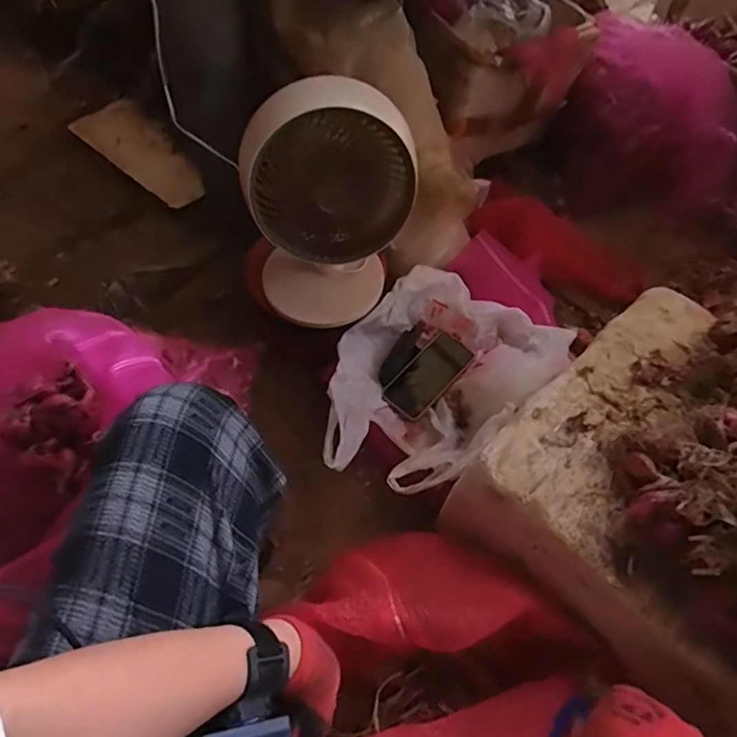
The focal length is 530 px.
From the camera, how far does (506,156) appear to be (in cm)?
142.2

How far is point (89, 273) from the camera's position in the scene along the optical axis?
48.57 inches

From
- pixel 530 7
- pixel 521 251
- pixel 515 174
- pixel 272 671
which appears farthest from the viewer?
pixel 515 174

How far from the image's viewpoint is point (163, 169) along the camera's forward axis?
4.487ft

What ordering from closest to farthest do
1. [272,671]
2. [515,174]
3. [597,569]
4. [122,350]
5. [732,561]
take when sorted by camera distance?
1. [272,671]
2. [732,561]
3. [597,569]
4. [122,350]
5. [515,174]

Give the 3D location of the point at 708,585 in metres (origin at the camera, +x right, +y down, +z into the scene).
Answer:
(0.300, 0.191, 0.471)

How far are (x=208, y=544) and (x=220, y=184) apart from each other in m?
1.07

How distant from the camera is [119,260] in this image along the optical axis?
1.26 m

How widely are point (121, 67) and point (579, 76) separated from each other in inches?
48.33

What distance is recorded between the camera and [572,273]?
1145 mm

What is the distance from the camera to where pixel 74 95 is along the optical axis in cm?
147.4

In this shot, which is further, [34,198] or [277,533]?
[34,198]

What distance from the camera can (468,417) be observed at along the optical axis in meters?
0.89

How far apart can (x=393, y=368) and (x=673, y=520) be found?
518mm

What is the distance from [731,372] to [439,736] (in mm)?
492

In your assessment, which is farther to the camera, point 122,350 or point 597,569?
point 122,350

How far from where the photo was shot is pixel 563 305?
1.15 meters

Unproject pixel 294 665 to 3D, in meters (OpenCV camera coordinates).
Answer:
(-0.058, 0.233, 0.418)

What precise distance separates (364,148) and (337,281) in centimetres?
30.2

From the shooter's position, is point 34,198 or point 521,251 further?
point 34,198

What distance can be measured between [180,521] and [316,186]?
46.5cm

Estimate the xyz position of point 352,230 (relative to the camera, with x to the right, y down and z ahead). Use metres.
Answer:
(-0.024, -0.201, 0.776)

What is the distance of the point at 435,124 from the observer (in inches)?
34.61
